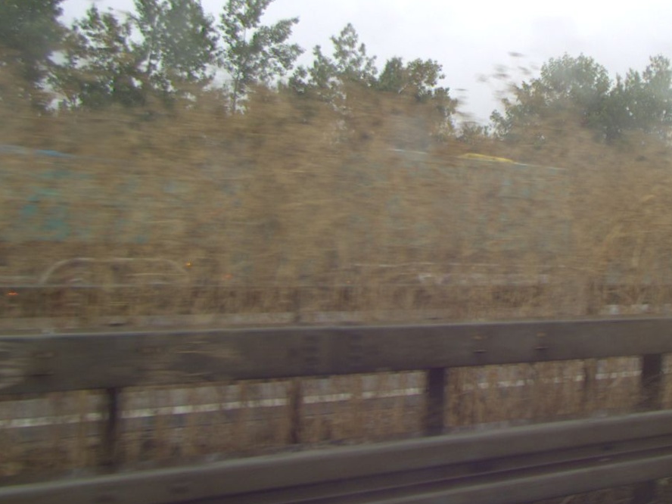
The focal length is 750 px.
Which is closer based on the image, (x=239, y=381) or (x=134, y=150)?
(x=239, y=381)

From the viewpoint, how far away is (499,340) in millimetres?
3292

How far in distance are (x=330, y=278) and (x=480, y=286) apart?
75 centimetres

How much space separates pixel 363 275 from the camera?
356 centimetres

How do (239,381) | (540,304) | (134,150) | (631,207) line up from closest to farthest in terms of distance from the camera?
(239,381), (134,150), (631,207), (540,304)

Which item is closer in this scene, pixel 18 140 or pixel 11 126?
pixel 18 140

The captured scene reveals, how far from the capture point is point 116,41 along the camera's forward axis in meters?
3.50

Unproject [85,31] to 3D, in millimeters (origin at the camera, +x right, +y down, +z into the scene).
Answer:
(-1141, -983, 3686)

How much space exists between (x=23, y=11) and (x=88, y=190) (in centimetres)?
93

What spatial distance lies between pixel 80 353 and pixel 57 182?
0.63m

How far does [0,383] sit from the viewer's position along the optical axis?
2558 mm

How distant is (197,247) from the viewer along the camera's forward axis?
292cm

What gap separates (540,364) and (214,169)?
1.80m

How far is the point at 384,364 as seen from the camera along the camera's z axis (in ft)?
10.2

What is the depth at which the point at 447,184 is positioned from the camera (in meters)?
3.42

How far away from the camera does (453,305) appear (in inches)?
145

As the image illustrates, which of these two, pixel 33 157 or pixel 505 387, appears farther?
pixel 505 387

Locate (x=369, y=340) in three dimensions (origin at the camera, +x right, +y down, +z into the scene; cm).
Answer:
(14, 35, 304)

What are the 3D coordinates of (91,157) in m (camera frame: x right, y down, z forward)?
(-1.00, -0.38, 3.31)

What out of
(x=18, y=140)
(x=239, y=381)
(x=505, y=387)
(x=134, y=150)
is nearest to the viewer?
(x=239, y=381)

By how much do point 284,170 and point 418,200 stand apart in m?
0.70

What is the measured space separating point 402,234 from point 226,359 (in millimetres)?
1399

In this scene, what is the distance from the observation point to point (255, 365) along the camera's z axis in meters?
2.87
